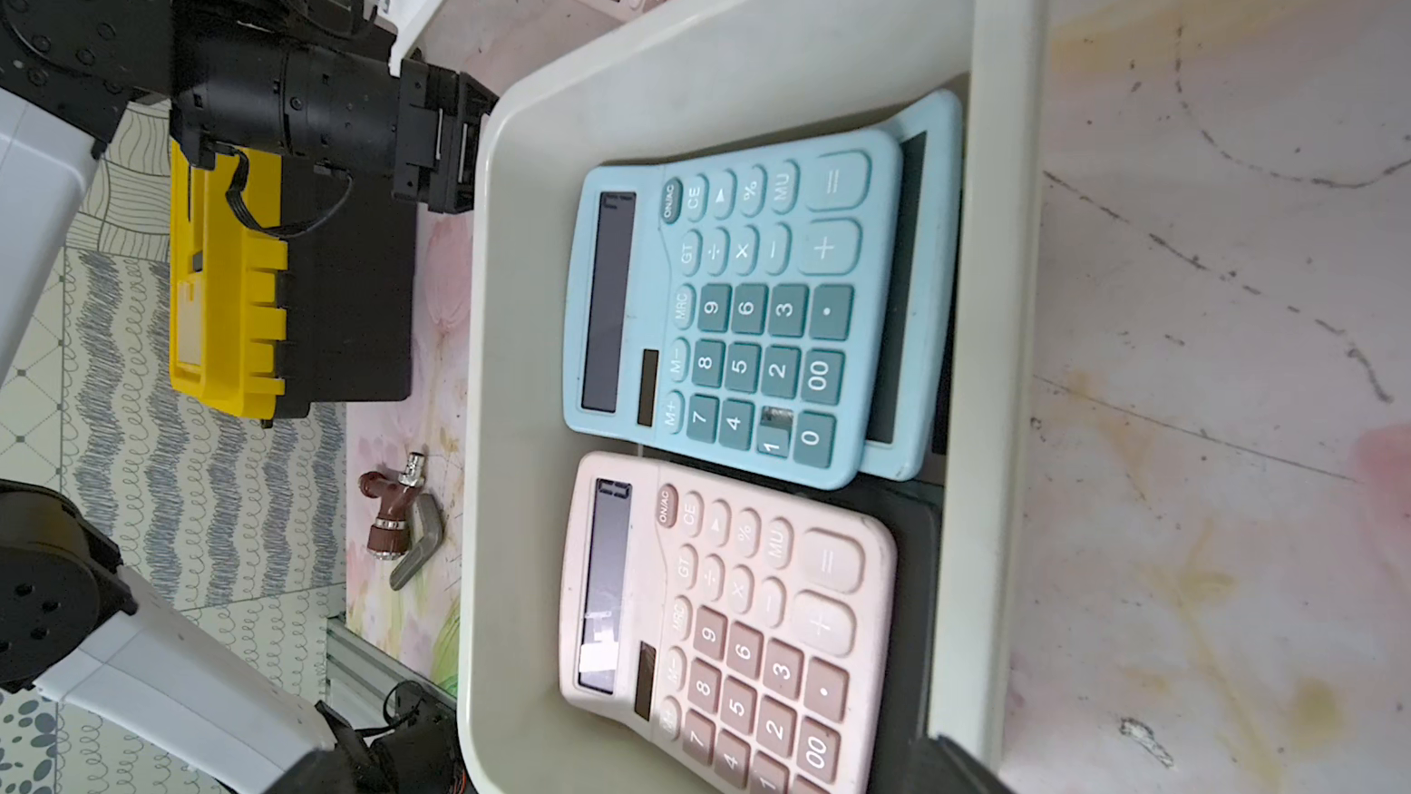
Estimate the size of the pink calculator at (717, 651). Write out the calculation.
True span ≈ 11.8 cm
Edges: (697, 773), (745, 483)
Span in pixels = √((745 − 697)² + (773 − 483)²) = 294 px
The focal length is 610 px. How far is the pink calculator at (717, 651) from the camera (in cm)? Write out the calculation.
Distance = focal length × true span / span in pixels = 610 × 11.8 / 294 = 24.5 cm
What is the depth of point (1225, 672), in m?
0.212
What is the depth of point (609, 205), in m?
0.288
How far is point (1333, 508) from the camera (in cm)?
19.5
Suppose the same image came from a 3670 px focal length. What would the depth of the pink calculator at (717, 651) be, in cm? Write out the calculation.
Distance = focal length × true span / span in pixels = 3670 × 11.8 / 294 = 147.3 cm
